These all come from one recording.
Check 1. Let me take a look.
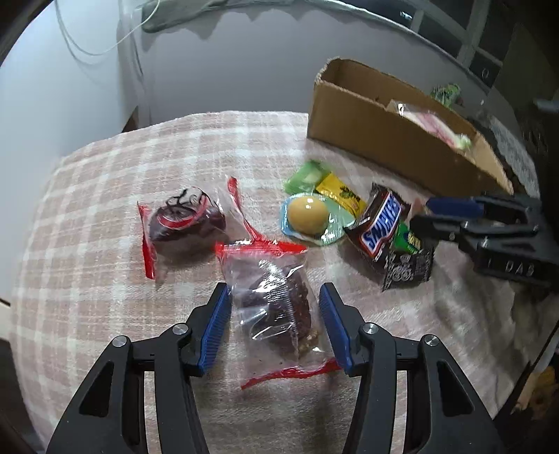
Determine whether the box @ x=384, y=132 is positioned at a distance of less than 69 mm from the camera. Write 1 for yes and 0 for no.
0

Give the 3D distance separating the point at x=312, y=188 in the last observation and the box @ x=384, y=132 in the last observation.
about 88 mm

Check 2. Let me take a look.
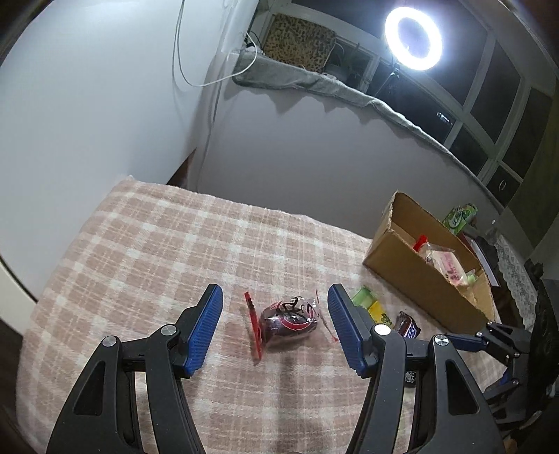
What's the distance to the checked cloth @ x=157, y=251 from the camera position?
about 186 mm

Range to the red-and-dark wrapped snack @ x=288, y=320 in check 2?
about 151 mm

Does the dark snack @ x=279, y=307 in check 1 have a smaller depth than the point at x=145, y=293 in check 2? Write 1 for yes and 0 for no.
1

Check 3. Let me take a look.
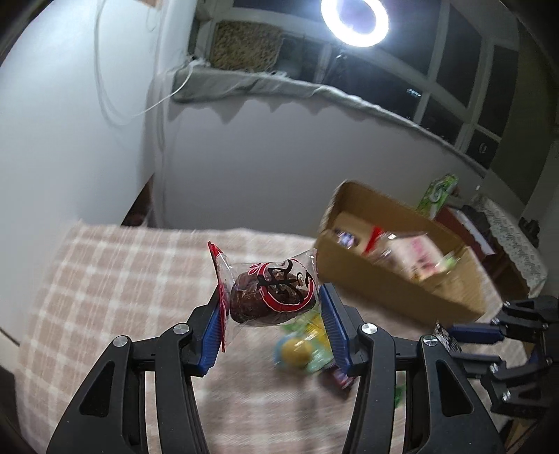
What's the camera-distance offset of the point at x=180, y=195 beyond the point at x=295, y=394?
about 527 mm

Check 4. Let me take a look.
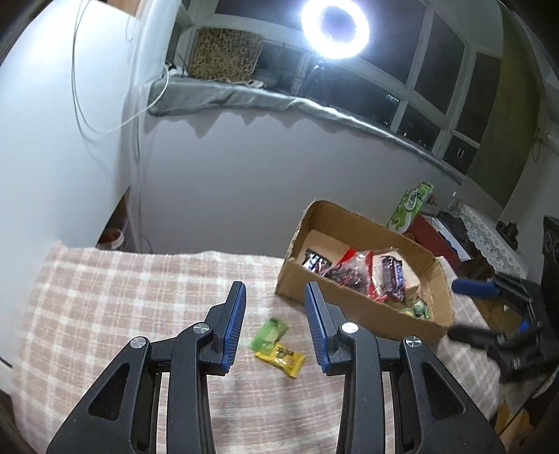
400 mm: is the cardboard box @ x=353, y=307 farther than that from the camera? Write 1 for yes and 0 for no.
0

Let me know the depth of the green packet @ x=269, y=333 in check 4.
about 209 mm

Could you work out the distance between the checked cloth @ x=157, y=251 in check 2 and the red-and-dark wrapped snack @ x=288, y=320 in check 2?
about 137 mm

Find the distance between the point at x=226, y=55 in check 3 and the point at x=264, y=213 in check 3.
about 906 mm

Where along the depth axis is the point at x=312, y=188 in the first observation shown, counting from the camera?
about 160 mm

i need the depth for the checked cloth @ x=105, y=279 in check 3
about 178 mm

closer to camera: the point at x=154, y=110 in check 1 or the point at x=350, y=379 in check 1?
the point at x=350, y=379 in check 1

